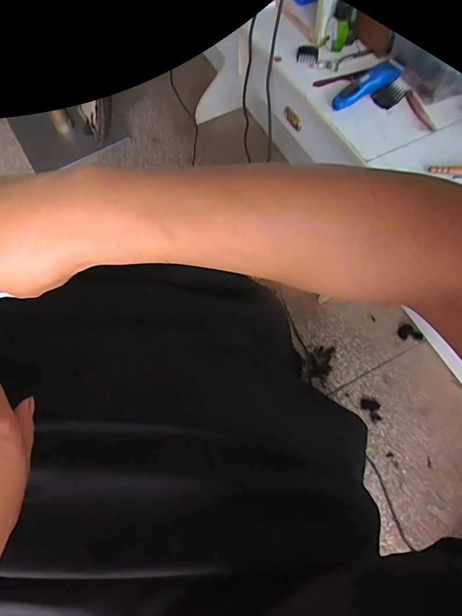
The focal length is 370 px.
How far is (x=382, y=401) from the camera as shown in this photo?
4.187 feet

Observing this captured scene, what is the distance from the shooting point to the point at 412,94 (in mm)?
786

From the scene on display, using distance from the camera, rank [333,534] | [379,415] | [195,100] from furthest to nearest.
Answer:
[195,100]
[379,415]
[333,534]

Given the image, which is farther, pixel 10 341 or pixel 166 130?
pixel 166 130

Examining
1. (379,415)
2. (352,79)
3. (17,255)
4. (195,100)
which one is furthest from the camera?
(195,100)

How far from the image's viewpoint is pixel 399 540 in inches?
43.65

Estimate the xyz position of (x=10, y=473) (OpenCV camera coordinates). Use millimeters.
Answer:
(-141, 106, 239)

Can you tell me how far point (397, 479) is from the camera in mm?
1179

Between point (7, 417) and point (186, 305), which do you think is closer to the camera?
point (7, 417)

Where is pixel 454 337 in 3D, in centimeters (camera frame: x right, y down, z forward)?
(12.1, 1.6, 20.2)

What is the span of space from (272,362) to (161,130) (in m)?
1.446

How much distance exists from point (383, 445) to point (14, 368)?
1.111 m

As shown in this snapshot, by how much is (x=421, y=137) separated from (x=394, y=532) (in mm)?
1089

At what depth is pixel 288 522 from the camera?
18.32 inches

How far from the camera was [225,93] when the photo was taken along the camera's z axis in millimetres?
1696

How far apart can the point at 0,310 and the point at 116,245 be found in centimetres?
48.4

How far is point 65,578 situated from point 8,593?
0.044 metres

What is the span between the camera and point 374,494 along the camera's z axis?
116.9 cm

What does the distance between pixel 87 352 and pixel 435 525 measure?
1.162 meters

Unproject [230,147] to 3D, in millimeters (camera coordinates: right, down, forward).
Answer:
(-1, -784, 1817)

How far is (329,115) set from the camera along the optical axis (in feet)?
2.602

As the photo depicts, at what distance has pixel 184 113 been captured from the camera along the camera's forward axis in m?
1.764

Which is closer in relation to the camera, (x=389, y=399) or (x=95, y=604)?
(x=95, y=604)
